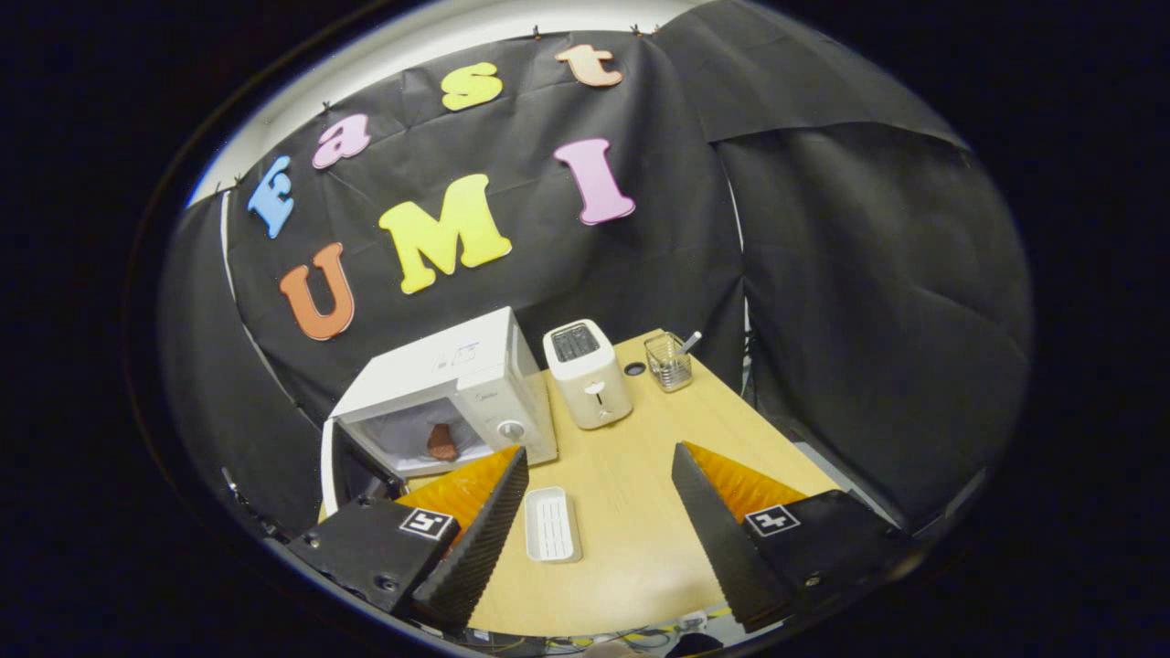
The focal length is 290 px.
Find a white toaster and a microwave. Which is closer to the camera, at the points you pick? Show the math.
White toaster: at (579, 348), depth ~ 57.4 cm
Microwave: at (461, 380), depth ~ 40.4 cm
Compare the depths: 40.4 < 57.4
Answer: microwave
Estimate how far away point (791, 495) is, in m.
0.074
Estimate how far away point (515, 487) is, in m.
0.115
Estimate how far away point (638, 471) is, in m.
0.443
